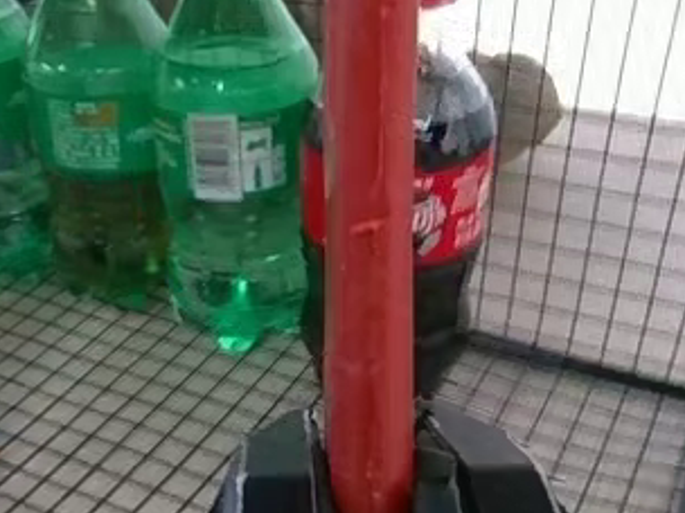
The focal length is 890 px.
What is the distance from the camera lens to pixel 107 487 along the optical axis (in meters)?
0.30

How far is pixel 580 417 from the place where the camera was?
0.34m

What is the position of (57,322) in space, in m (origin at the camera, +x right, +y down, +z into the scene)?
(-0.127, 0.029, 0.389)

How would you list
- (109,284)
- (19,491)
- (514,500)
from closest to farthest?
(514,500) < (19,491) < (109,284)

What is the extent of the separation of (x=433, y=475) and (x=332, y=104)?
3.3 cm

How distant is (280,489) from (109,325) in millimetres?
333

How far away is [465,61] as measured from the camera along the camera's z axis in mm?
296

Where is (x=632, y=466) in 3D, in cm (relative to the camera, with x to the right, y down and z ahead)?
(10.2, 7.5, 31.9)

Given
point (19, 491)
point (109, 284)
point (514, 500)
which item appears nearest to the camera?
point (514, 500)

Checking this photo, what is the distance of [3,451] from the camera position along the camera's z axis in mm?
314

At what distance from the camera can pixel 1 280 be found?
16.19 inches

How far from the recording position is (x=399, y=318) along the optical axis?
0.239 feet

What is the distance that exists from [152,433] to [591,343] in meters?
0.19

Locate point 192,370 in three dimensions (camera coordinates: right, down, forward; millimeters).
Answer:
(-62, 47, 361)

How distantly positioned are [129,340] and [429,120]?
17.2 centimetres

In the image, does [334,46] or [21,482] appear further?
[21,482]

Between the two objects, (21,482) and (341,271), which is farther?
(21,482)

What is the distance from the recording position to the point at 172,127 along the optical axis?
0.33 metres

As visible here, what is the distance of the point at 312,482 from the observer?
0.243 feet

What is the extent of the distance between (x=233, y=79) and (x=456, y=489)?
10.31 inches

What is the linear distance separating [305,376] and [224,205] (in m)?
0.08

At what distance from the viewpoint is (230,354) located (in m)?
0.37

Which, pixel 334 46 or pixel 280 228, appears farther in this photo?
pixel 280 228
